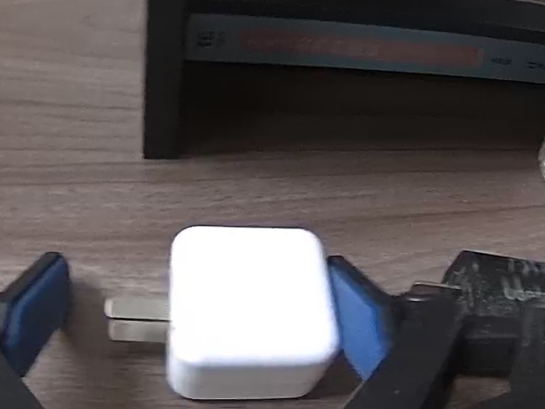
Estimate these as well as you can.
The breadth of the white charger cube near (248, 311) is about 3.9 centimetres.
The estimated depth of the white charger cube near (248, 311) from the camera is 12.4 centimetres.
